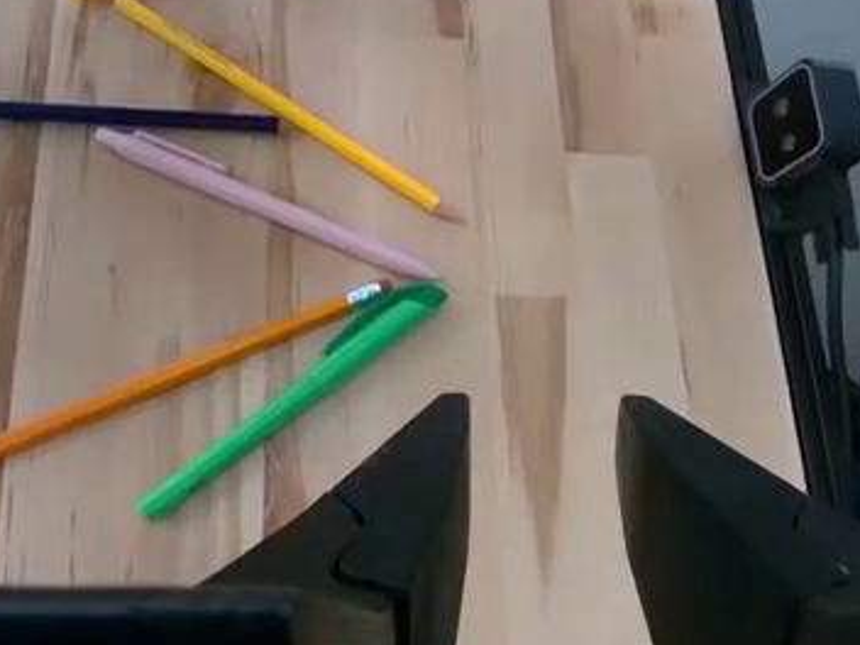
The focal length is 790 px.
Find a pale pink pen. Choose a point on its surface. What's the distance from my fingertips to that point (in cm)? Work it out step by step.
Where the fingertips would meet: at (557, 436), depth ≈ 11.0 cm
Pale pink pen: at (140, 147), depth ≈ 31.8 cm
Forward = object depth - fingertip depth = 31.8 - 11.0 = 20.8 cm
Right of the fingertips ≈ -14.9 cm
Down from the fingertips ≈ -7.9 cm
Total distance = sqrt(forward^2 + right^2 + down^2) = sqrt(20.8^2 + (-14.9)^2 + (-7.9)^2) = 26.8 cm
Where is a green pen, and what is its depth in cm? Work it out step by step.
Pixel: (399, 311)
Edges: (142, 510), (434, 284)
Apparent span = sqrt((434 - 142)^2 + (510 - 284)^2) = 369 px
True span ≈ 13.7 cm
Depth = focal length * true span / apparent span = 790 * 13.7 / 369 = 29.3 cm
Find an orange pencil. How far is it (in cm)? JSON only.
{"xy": [20, 438], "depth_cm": 27.8}
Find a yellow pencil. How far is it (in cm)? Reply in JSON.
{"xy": [128, 6], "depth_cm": 33.7}
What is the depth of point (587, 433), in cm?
33.5
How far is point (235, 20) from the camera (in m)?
0.352
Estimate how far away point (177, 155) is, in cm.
32.4
